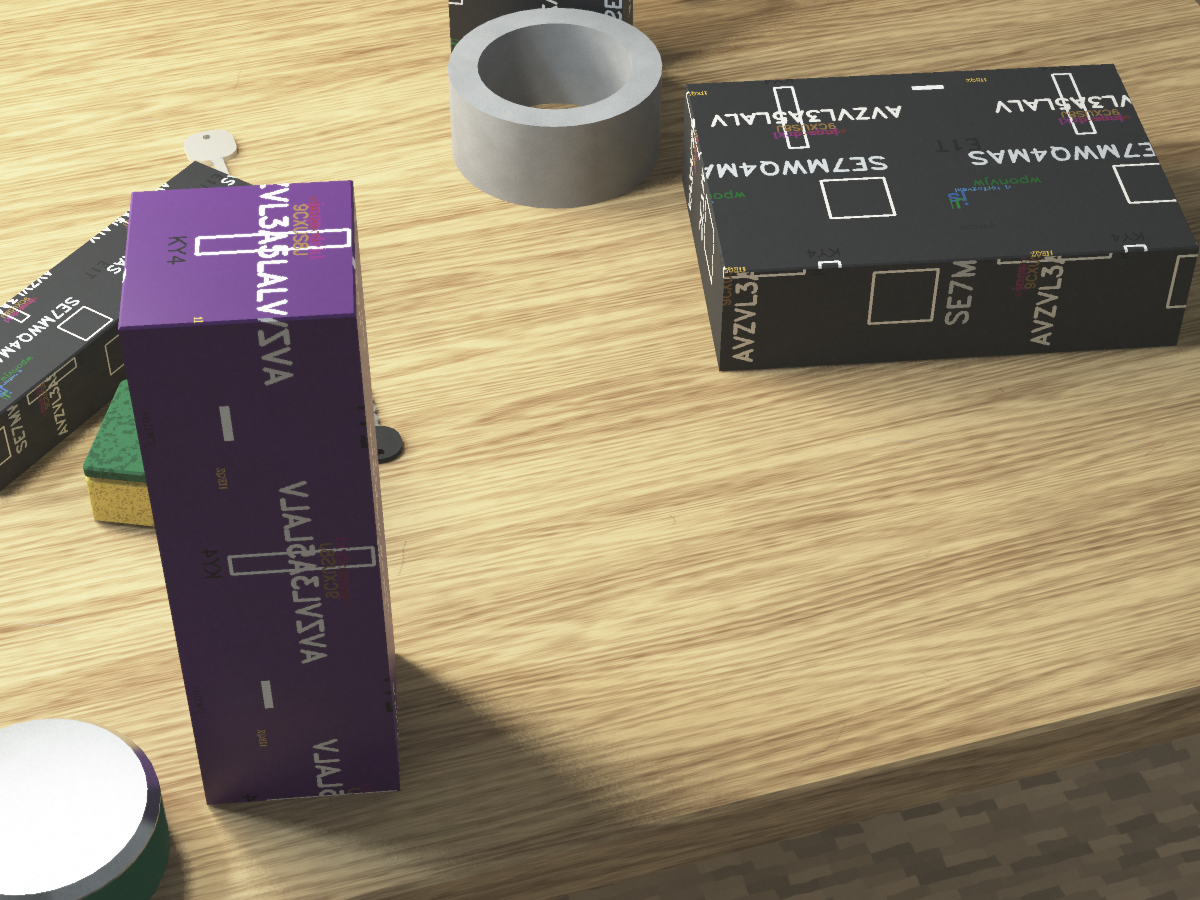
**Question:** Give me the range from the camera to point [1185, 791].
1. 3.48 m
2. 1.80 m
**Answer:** 2.

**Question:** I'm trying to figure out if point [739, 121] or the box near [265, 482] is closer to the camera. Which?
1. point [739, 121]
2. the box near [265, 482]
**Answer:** 2.

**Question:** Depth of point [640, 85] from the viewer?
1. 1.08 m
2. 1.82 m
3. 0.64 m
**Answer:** 1.

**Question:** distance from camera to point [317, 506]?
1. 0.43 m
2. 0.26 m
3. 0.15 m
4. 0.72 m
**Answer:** 4.

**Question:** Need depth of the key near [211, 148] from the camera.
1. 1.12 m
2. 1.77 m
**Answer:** 1.

